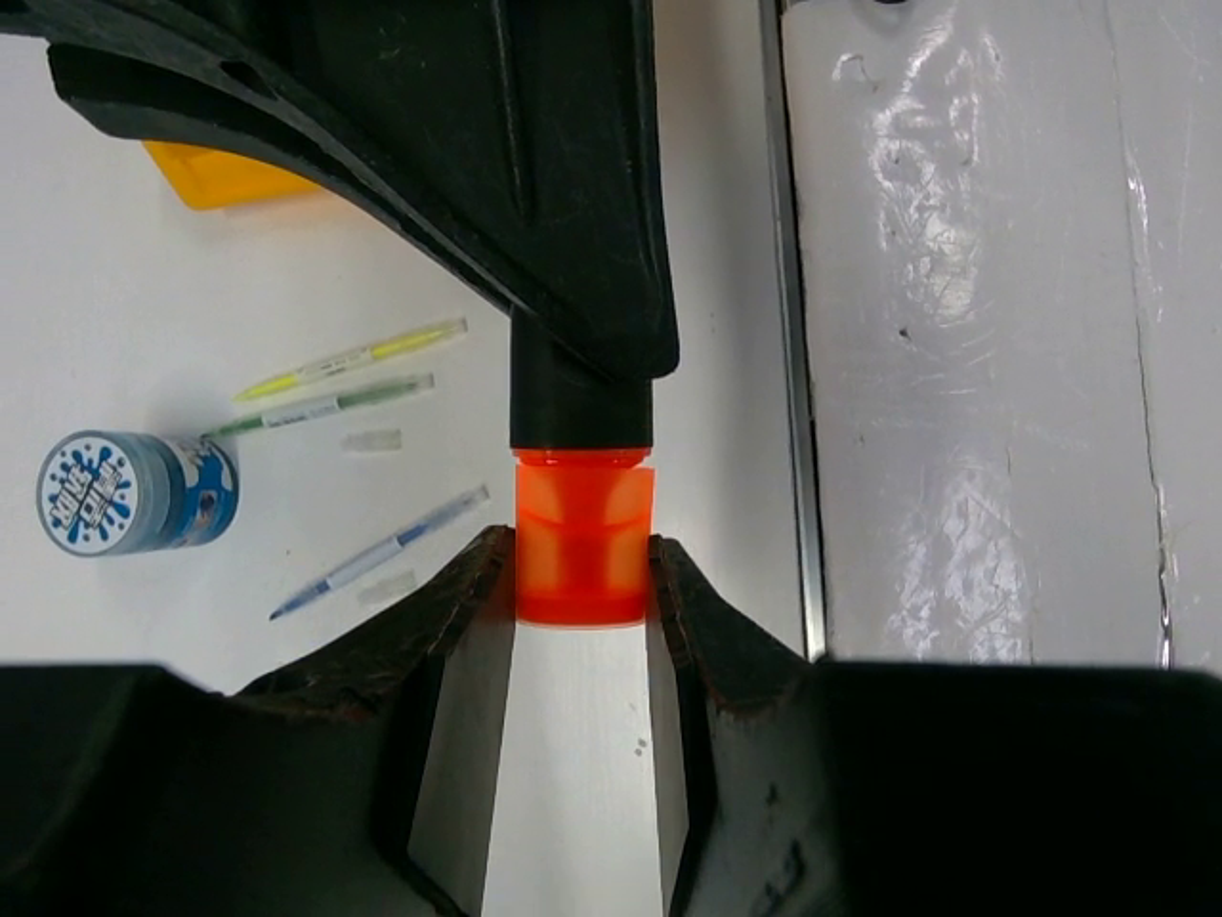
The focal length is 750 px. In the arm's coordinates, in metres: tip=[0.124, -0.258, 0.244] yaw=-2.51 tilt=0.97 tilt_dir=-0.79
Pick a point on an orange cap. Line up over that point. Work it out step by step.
Orange cap: pixel (583, 545)
Spot straight below the gripper: (580, 549)
Offset right in the image ≈ 0.003 m
Offset up in the image ≈ 0.000 m
Image right, in the arm's axes = (cos(yaw), sin(yaw)) = (cos(-2.51), sin(-2.51)) = (-0.807, -0.590)
Image up, in the arm's axes = (-sin(yaw), cos(yaw)) = (0.590, -0.807)
Move = offset right * image right + offset up * image up = 0.003 * (-0.807, -0.590) + 0.000 * (0.590, -0.807) = (-0.002, -0.002) m
New position = tip + move = (0.124, -0.258) + (-0.002, -0.002) = (0.122, -0.260) m
Length of the move = sqrt((-0.002)^2 + (-0.002)^2) = 0.003 m
Lined up before the move (within 0.02 m)? 0.003 < 0.02, so yes
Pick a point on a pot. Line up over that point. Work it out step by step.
Pot: pixel (134, 490)
Spot straight below the gripper: (580, 549)
Offset right in the image ≈ -0.268 m
Offset up in the image ≈ 0.019 m
Image right, in the arm's axes = (cos(yaw), sin(yaw)) = (cos(-2.51), sin(-2.51)) = (-0.807, -0.590)
Image up, in the arm's axes = (-sin(yaw), cos(yaw)) = (0.590, -0.807)
Move = offset right * image right + offset up * image up = -0.268 * (-0.807, -0.590) + 0.019 * (0.590, -0.807) = (0.227, 0.143) m
New position = tip + move = (0.124, -0.258) + (0.227, 0.143) = (0.351, -0.115) m
Length of the move = sqrt(0.227^2 + 0.143^2) = 0.268 m
Lined up before the move (within 0.02 m)? 0.268 >= 0.02, so no
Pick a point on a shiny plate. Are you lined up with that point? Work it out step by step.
Shiny plate: pixel (974, 325)
Spot straight below the gripper: (580, 549)
Offset right in the image ≈ 0.131 m
Offset up in the image ≈ 0.098 m
Image right, in the arm's axes = (cos(yaw), sin(yaw)) = (cos(-2.51), sin(-2.51)) = (-0.807, -0.590)
Image up, in the arm's axes = (-sin(yaw), cos(yaw)) = (0.590, -0.807)
Move = offset right * image right + offset up * image up = 0.131 * (-0.807, -0.590) + 0.098 * (0.590, -0.807) = (-0.048, -0.156) m
New position = tip + move = (0.124, -0.258) + (-0.048, -0.156) = (0.076, -0.414) m
Length of the move = sqrt((-0.048)^2 + (-0.156)^2) = 0.163 m
Lined up (within 0.02 m)? 0.163 >= 0.02, so no
